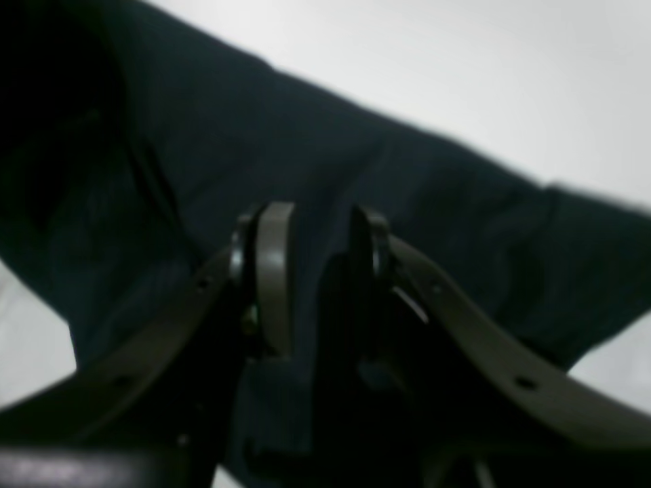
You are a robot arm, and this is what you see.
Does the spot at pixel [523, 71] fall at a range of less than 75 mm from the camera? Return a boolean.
False

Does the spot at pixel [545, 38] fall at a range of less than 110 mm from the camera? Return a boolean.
False

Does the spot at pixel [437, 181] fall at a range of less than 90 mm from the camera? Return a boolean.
False

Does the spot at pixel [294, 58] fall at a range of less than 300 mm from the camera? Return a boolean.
True

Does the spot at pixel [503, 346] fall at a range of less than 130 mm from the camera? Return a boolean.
True

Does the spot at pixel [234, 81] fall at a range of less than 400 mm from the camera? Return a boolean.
True

